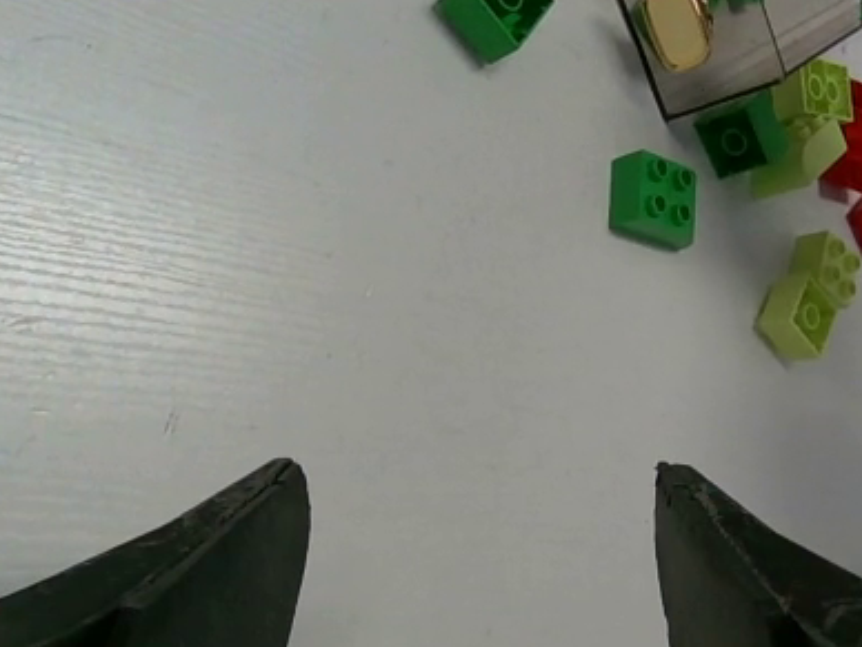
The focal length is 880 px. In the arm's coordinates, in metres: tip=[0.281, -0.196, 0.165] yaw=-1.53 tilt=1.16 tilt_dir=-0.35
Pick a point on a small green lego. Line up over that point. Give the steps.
Small green lego: at (494, 7)
Going straight down, the gripper lands at: (168, 485)
Error right in the image ≈ 0.102 m
Error up in the image ≈ 0.182 m
Image right, in the arm's axes = (cos(yaw), sin(yaw)) = (cos(-1.53), sin(-1.53)) = (0.041, -0.999)
Image up, in the arm's axes = (-sin(yaw), cos(yaw)) = (0.999, 0.041)
Move = error right * image right + error up * image up = 0.102 * (0.041, -0.999) + 0.182 * (0.999, 0.041) = (0.186, -0.094) m
Goal = tip + move = (0.281, -0.196) + (0.186, -0.094) = (0.467, -0.290) m
Length of the move = sqrt(0.186^2 + (-0.094)^2) = 0.208 m
Lined up already (within 0.02 m)? 0.208 >= 0.02, so no
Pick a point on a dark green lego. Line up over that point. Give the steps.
Dark green lego: at (740, 136)
Going straight down, the gripper lands at: (168, 485)
Error right in the image ≈ 0.249 m
Error up in the image ≈ 0.170 m
Image right, in the arm's axes = (cos(yaw), sin(yaw)) = (cos(-1.53), sin(-1.53)) = (0.041, -0.999)
Image up, in the arm's axes = (-sin(yaw), cos(yaw)) = (0.999, 0.041)
Move = error right * image right + error up * image up = 0.249 * (0.041, -0.999) + 0.170 * (0.999, 0.041) = (0.180, -0.242) m
Goal = tip + move = (0.281, -0.196) + (0.180, -0.242) = (0.461, -0.438) m
Length of the move = sqrt(0.180^2 + (-0.242)^2) = 0.302 m
Lined up already (within 0.02 m)? 0.302 >= 0.02, so no
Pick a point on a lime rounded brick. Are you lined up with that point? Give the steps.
Lime rounded brick: at (796, 319)
Going straight down, the gripper lands at: (168, 485)
Error right in the image ≈ 0.302 m
Error up in the image ≈ 0.089 m
Image right, in the arm's axes = (cos(yaw), sin(yaw)) = (cos(-1.53), sin(-1.53)) = (0.041, -0.999)
Image up, in the arm's axes = (-sin(yaw), cos(yaw)) = (0.999, 0.041)
Move = error right * image right + error up * image up = 0.302 * (0.041, -0.999) + 0.089 * (0.999, 0.041) = (0.101, -0.298) m
Goal = tip + move = (0.281, -0.196) + (0.101, -0.298) = (0.382, -0.494) m
Length of the move = sqrt(0.101^2 + (-0.298)^2) = 0.315 m
Lined up (within 0.02 m)? 0.315 >= 0.02, so no
